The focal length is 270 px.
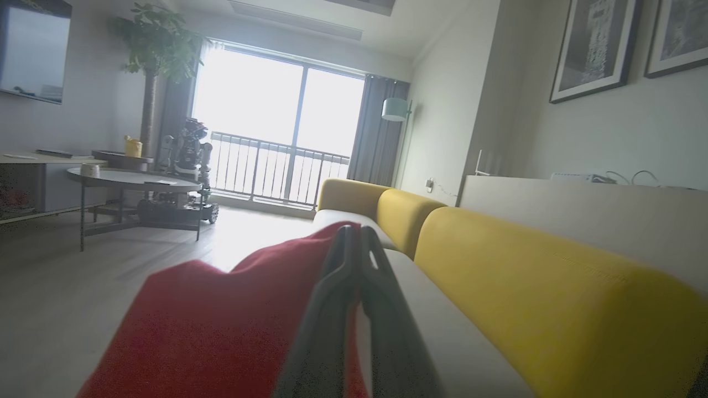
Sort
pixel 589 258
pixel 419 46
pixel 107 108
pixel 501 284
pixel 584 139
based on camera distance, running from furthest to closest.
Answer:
1. pixel 419 46
2. pixel 107 108
3. pixel 584 139
4. pixel 501 284
5. pixel 589 258

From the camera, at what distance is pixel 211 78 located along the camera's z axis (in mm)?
3260

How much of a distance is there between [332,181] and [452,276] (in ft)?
5.750

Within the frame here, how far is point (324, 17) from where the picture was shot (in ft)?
8.539

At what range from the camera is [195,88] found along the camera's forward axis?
318.2 cm

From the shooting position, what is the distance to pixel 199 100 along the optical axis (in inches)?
128.04

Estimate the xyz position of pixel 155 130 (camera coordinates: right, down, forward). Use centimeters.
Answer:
(-205.3, -63.9, 278.6)

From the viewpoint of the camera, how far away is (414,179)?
107.48 inches

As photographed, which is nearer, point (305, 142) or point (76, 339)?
point (76, 339)

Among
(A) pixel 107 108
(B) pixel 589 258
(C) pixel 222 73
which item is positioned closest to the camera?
(B) pixel 589 258

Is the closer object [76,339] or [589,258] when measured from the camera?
[589,258]

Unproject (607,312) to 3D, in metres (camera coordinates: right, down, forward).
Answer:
(0.549, 0.262, 0.554)

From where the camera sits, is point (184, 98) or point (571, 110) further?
point (184, 98)

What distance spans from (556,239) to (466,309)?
416 mm

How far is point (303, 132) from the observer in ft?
11.516

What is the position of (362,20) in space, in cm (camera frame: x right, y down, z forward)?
(9.5, -163.0, 256.0)

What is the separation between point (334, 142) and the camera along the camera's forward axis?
3587 mm

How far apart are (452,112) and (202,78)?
291.0 centimetres

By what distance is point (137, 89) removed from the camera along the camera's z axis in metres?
2.572

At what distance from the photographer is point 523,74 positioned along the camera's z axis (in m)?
1.709

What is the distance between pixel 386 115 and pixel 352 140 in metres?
0.728

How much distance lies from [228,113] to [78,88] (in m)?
1.501

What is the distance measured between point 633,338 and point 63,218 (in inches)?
128.46
